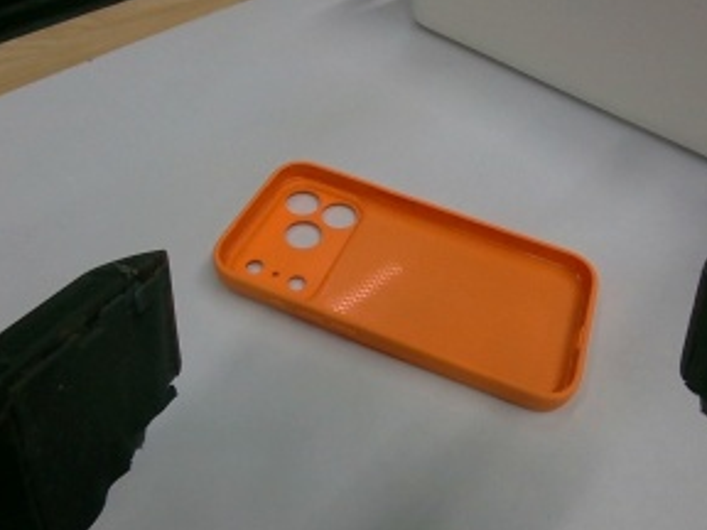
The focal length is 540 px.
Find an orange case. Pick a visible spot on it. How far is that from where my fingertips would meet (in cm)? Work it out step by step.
Where the fingertips would meet: at (428, 265), depth ≈ 11.2 cm
Orange case: at (462, 298), depth ≈ 22.6 cm
Forward = object depth - fingertip depth = 22.6 - 11.2 = 11.4 cm
Right of the fingertips ≈ 2.5 cm
Down from the fingertips ≈ 1.6 cm
Straight-line distance = √(forward² + right² + down²) = √(11.4² + 2.5² + 1.6²) = 11.8 cm
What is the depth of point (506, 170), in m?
0.281
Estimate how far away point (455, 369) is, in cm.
19.9
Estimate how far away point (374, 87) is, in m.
0.324
